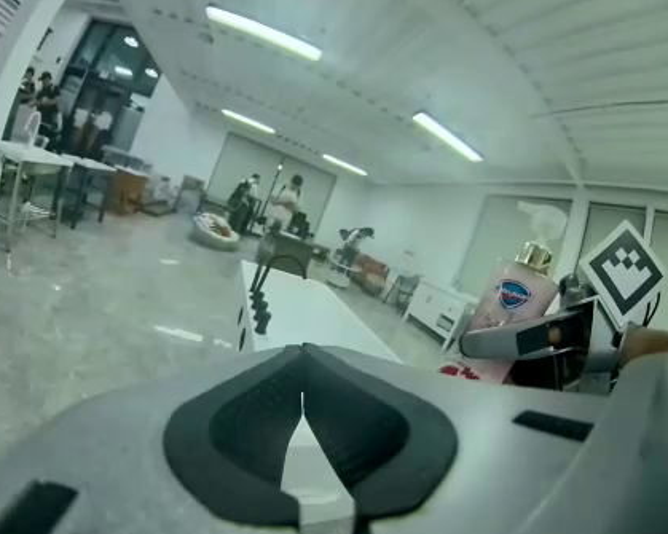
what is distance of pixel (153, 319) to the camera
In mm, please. 1405 mm
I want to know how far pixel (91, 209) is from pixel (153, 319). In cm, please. 274 cm
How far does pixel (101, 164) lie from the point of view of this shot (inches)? 80 in
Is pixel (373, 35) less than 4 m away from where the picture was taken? Yes
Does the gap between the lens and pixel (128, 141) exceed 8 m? No
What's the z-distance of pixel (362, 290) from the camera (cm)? 498 cm
